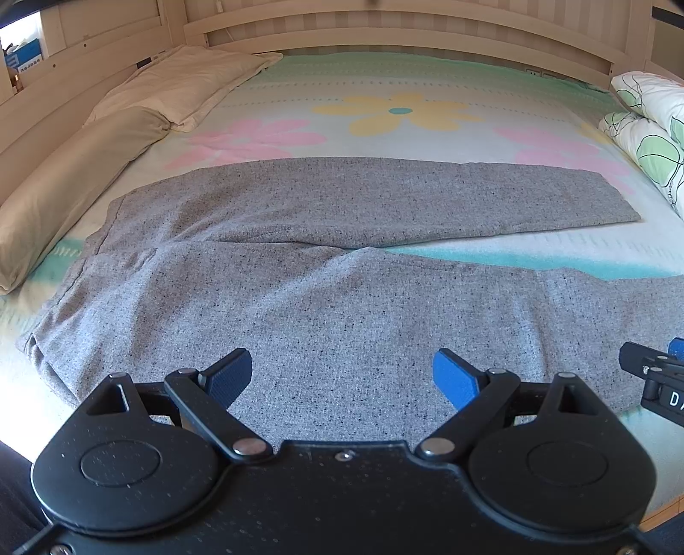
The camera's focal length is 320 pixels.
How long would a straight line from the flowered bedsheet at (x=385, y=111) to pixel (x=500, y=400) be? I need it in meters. Close to 0.615 meters.
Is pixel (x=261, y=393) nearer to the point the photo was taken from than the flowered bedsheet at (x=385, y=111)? yep
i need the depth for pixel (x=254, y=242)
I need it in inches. I'd estimate 12.7 inches.
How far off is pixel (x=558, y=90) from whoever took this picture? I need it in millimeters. Estimated at 793 millimeters.
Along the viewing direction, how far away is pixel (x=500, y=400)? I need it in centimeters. Somewhere near 7.9 centimeters.
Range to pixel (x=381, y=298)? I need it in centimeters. Close to 28.5 centimeters.
